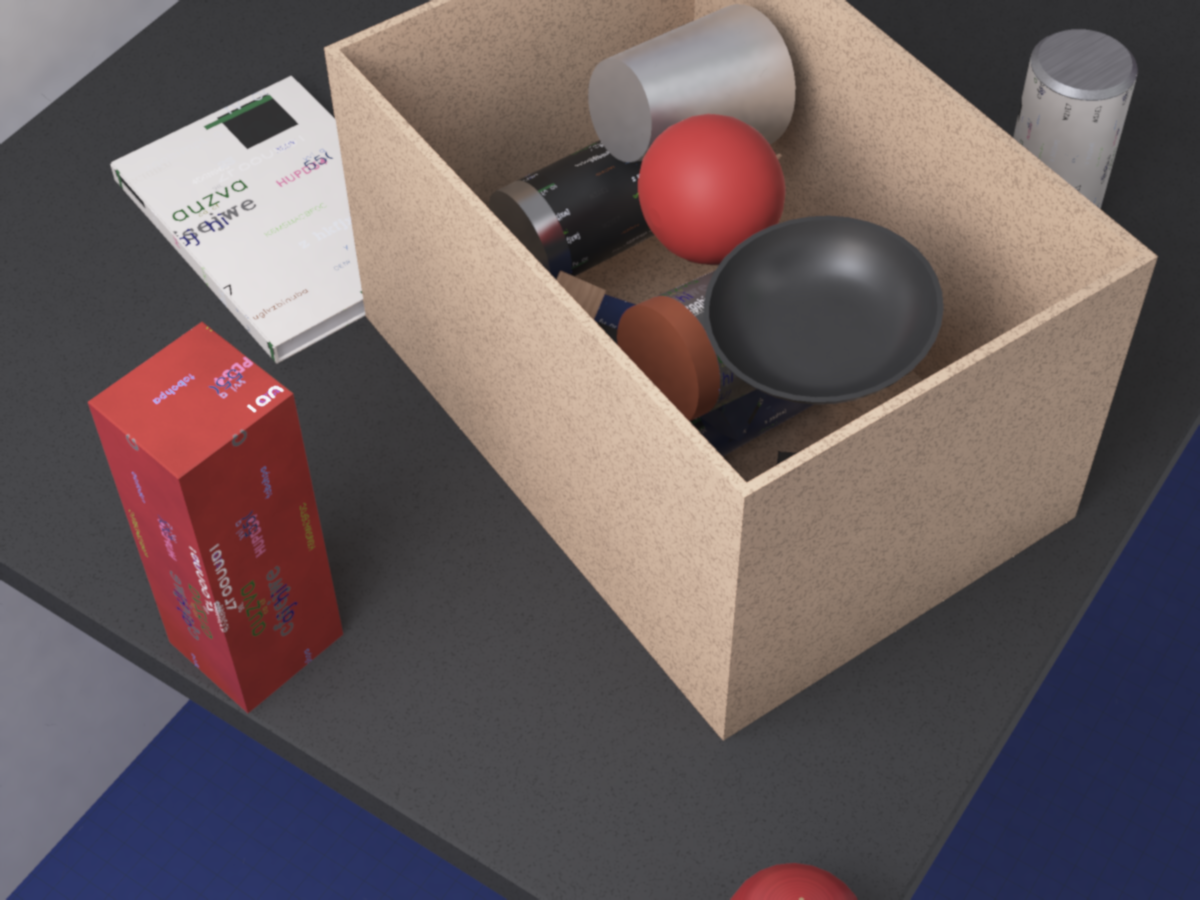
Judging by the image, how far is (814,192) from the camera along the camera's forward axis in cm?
119.5

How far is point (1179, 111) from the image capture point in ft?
4.41

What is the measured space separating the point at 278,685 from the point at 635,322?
0.28 m

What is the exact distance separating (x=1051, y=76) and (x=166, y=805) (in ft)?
3.87

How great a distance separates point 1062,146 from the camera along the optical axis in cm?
121.2

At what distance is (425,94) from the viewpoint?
1.12 meters

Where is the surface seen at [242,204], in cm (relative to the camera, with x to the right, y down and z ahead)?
(-23.8, -16.3, 127.3)

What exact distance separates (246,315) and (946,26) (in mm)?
562

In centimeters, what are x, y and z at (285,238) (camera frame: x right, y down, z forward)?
(-20.6, -13.8, 125.3)

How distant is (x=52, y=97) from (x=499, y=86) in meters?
0.43

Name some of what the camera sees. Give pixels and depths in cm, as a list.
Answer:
- book (258,213): 126.8 cm
- can (1077,106): 118.4 cm

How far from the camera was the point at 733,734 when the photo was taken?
1.04m

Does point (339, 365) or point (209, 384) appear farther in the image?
point (339, 365)

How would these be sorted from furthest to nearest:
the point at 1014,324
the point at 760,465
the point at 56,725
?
1. the point at 56,725
2. the point at 760,465
3. the point at 1014,324

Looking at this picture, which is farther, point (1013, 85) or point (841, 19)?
point (1013, 85)

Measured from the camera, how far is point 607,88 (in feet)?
3.61

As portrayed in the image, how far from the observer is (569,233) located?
1120mm

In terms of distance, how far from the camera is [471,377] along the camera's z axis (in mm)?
1110
